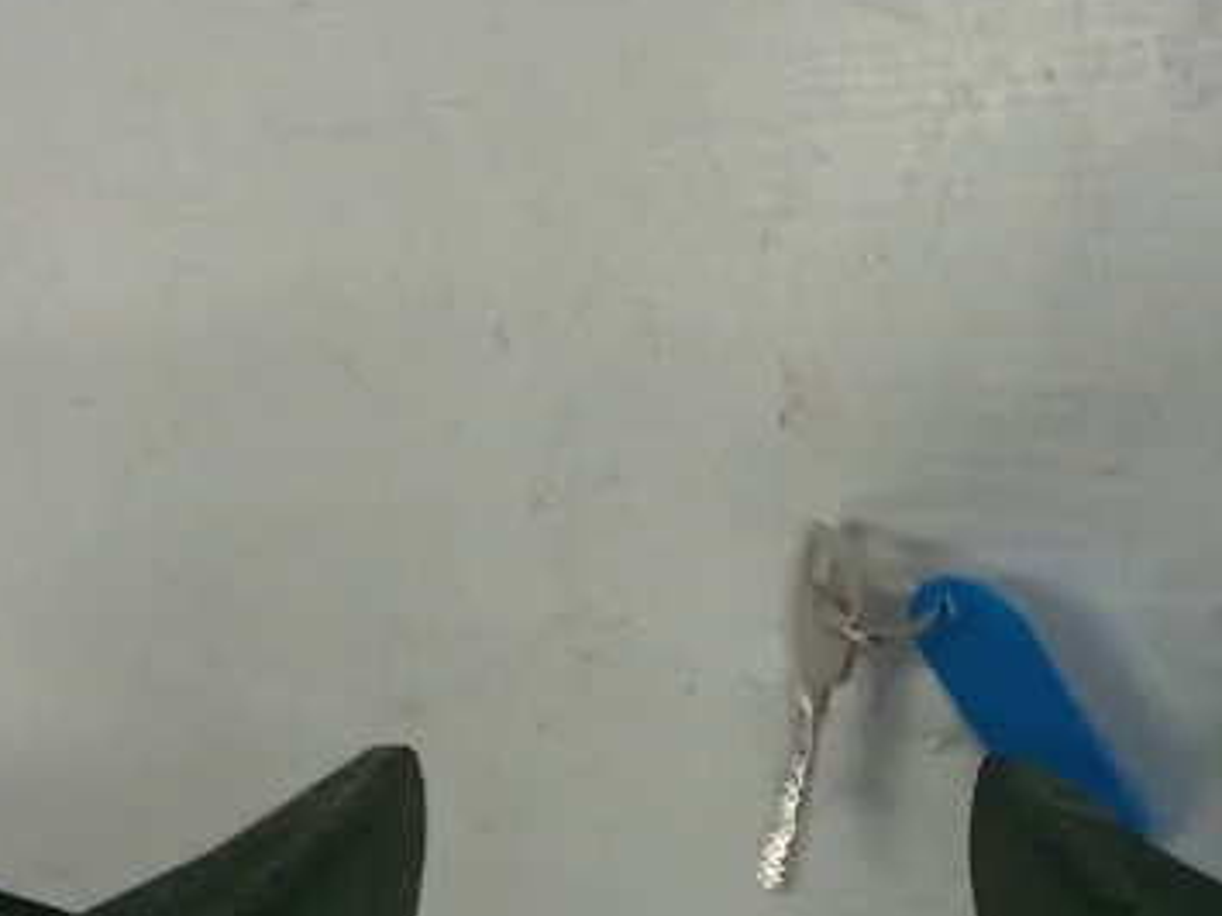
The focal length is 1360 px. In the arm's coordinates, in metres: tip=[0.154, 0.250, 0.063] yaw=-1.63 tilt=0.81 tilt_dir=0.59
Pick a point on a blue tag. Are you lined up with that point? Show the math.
Blue tag: pixel (986, 656)
Where the gripper would land if lowered straight down: (918, 654)
Gap right in the image: about 0.011 m
Gap up in the image: about 0.002 m
Image right, in the arm's axes = (cos(yaw), sin(yaw)) = (cos(-1.63), sin(-1.63)) = (-0.059, -0.998)
Image up, in the arm's axes = (-sin(yaw), cos(yaw)) = (0.998, -0.059)
Move = gap right * image right + gap up * image up = 0.011 * (-0.059, -0.998) + 0.002 * (0.998, -0.059) = (0.001, -0.011) m
Goal = tip + move = (0.154, 0.250) + (0.001, -0.011) = (0.155, 0.239) m
Length of the move = sqrt(0.001^2 + (-0.011)^2) = 0.011 m
Lined up (within 0.02 m)? 0.011 < 0.02, so yes
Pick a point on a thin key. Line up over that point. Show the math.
Thin key: pixel (824, 576)
Where the gripper would land if lowered straight down: (918, 654)
Gap right in the image: about -0.016 m
Gap up in the image: about 0.010 m
Image right, in the arm's axes = (cos(yaw), sin(yaw)) = (cos(-1.63), sin(-1.63)) = (-0.059, -0.998)
Image up, in the arm's axes = (-sin(yaw), cos(yaw)) = (0.998, -0.059)
Move = gap right * image right + gap up * image up = -0.016 * (-0.059, -0.998) + 0.010 * (0.998, -0.059) = (0.011, 0.015) m
Goal = tip + move = (0.154, 0.250) + (0.011, 0.015) = (0.165, 0.265) m
Length of the move = sqrt(0.011^2 + 0.015^2) = 0.019 m
Lined up before the move (within 0.02 m)? 0.019 < 0.02, so yes
